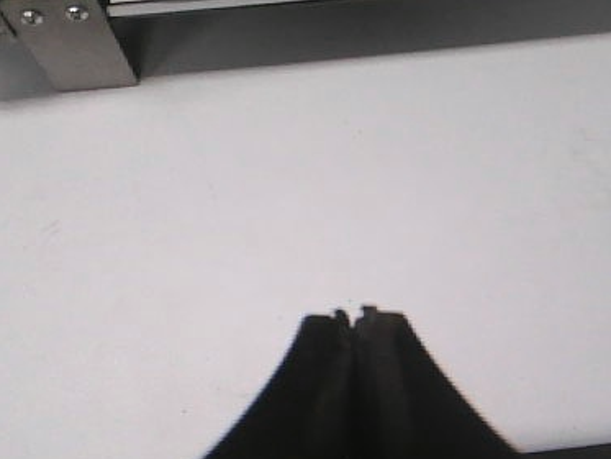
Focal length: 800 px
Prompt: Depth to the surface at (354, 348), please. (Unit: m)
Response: 0.115 m

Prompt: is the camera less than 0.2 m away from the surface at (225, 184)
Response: No

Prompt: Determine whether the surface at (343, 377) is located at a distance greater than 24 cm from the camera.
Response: No

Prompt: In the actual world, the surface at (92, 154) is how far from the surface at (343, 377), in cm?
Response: 25.7 cm

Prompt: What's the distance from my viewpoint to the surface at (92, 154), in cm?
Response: 33.8 cm

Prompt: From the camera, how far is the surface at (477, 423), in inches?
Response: 3.3 in

